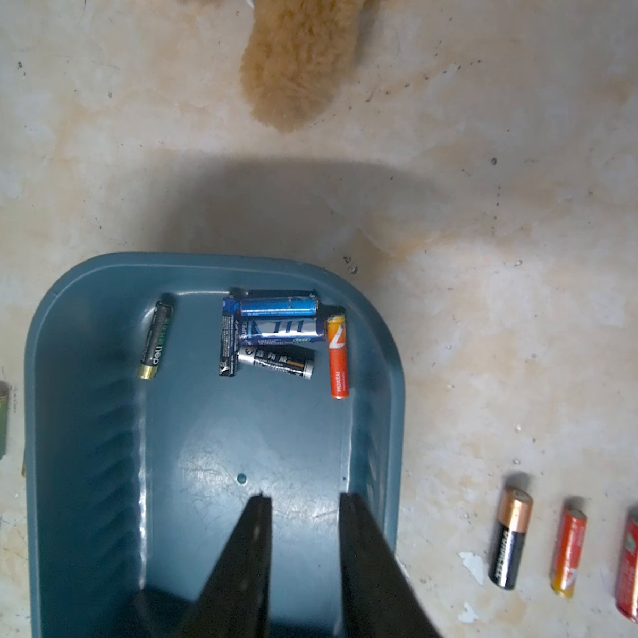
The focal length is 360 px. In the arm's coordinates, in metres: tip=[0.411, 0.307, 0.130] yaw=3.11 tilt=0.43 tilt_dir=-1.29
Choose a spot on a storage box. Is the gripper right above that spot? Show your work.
Storage box: at (77, 387)
Where the gripper would land: (324, 398)
Offset right in the picture ~ -0.121 m
Offset up in the picture ~ 0.011 m
Picture right, in the arm's axes = (cos(yaw), sin(yaw)) = (cos(3.11), sin(3.11)) = (-1.000, 0.032)
Picture up, in the arm's axes = (-sin(yaw), cos(yaw)) = (-0.032, -1.000)
Move = offset right * picture right + offset up * picture up = -0.121 * (-1.000, 0.032) + 0.011 * (-0.032, -1.000) = (0.121, -0.015) m
Target = tip + move = (0.411, 0.307) + (0.121, -0.015) = (0.532, 0.292) m
Distance to move = sqrt(0.121**2 + (-0.015)**2) = 0.122 m
Lined up (within 0.02 m)? 0.122 >= 0.02, so no
